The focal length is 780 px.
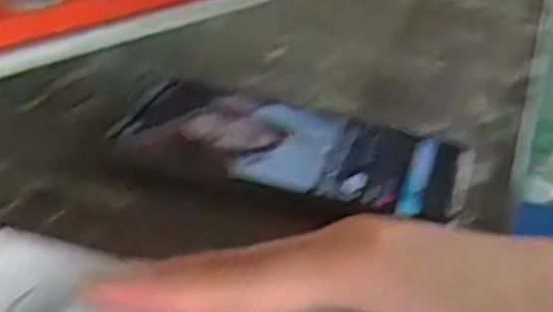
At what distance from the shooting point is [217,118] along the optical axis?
1.289 feet

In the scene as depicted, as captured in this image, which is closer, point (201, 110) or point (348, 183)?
point (348, 183)

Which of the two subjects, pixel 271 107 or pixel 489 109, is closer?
pixel 271 107

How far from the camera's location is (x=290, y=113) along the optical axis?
0.397 metres

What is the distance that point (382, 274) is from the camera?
23.9 cm

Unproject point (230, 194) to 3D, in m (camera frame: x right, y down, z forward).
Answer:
(-0.021, 0.017, 0.349)

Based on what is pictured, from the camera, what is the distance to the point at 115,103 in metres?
0.405

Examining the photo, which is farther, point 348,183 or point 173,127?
point 173,127

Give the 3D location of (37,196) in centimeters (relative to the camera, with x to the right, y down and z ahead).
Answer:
(-10.5, 1.8, 34.5)

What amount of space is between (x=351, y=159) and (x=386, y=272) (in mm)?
130

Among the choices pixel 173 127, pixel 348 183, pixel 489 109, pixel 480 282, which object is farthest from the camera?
pixel 489 109

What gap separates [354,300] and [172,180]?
14.5cm

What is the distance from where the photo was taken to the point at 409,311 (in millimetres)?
236

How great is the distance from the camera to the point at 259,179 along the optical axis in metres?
0.347

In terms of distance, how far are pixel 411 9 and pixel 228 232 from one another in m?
0.327

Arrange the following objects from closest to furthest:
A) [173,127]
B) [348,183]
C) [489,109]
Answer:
[348,183] < [173,127] < [489,109]

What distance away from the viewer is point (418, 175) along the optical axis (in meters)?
0.355

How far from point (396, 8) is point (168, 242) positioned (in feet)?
1.128

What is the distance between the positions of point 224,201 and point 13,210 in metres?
0.091

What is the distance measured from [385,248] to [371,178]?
114 mm

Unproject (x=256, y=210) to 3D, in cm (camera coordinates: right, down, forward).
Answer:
(-0.9, 2.4, 34.0)

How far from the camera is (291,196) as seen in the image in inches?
13.32

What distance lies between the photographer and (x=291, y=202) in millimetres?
337
